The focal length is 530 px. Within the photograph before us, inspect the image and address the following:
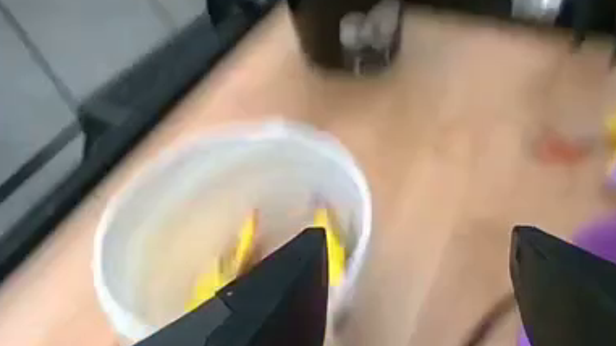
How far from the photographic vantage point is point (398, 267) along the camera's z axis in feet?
1.258

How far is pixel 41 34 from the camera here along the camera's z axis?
2.478 meters

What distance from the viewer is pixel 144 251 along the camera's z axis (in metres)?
0.320

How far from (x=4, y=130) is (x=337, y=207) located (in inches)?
79.43

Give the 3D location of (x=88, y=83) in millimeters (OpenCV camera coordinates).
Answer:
(-853, -353, 2161)

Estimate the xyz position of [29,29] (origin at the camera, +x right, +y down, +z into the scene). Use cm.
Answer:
(-125.2, -65.2, 252.4)

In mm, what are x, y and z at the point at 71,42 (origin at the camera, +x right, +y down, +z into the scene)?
(-1018, -568, 2403)

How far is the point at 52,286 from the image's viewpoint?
41.4cm

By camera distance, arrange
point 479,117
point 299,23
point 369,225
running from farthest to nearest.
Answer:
point 299,23 → point 479,117 → point 369,225

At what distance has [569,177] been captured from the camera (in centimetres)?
41.9

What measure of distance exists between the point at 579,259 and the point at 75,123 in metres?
2.100

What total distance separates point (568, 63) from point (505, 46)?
0.071m

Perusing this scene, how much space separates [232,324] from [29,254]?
425mm

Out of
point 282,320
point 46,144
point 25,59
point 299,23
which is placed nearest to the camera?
point 282,320

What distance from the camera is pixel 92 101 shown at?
1060mm

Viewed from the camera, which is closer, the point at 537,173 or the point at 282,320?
the point at 282,320

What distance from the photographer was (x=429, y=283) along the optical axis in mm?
370

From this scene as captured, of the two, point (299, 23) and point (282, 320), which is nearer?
point (282, 320)

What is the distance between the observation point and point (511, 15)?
22.70 inches

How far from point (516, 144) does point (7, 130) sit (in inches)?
78.92

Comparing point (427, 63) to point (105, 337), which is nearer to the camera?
point (105, 337)

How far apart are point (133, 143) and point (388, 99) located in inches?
9.71

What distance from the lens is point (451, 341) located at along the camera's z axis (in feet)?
1.108
